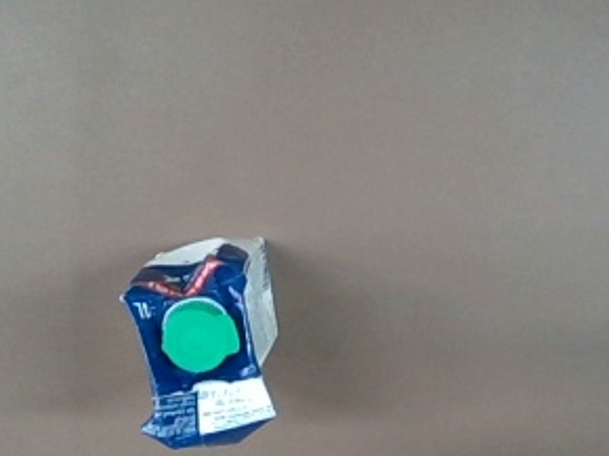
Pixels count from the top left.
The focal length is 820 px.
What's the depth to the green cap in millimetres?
Depth: 364 mm.

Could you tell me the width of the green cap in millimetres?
Somewhere near 34 mm.

